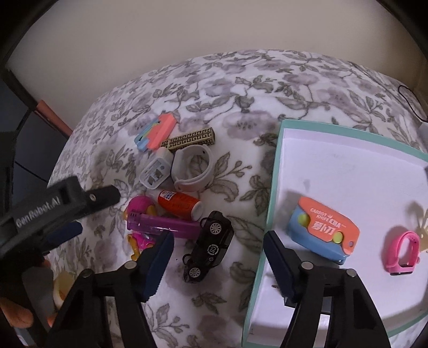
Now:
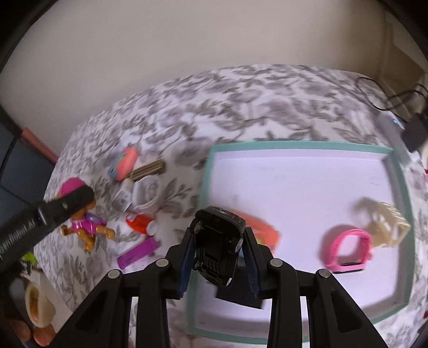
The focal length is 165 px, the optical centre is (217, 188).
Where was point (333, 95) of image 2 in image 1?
[383, 97]
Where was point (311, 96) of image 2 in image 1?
[364, 92]
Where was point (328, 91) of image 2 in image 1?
[378, 91]
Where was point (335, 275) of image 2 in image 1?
[389, 277]
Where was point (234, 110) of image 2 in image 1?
[293, 90]
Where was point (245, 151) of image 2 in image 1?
[317, 132]
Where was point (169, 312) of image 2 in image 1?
[205, 319]
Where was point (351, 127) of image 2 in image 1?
[400, 131]
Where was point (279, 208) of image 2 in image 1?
[351, 201]
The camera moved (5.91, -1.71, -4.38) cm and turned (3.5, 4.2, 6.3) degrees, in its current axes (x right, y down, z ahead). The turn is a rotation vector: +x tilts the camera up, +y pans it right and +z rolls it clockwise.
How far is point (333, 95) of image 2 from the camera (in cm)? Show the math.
Same point in image 1: (383, 97)
Lens distortion: too large to triangulate
Depth ≈ 23.4 cm
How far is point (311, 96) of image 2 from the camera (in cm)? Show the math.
Same point in image 1: (364, 92)
Lens distortion: too large to triangulate
Depth ≈ 24.6 cm
